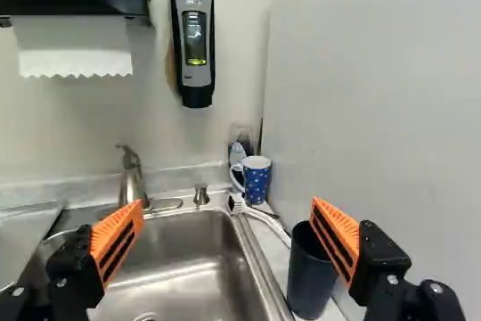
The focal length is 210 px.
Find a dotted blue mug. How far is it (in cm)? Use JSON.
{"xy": [255, 168], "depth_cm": 64.9}
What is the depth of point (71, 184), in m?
0.680
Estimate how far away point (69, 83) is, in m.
0.587
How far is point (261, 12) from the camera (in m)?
0.619
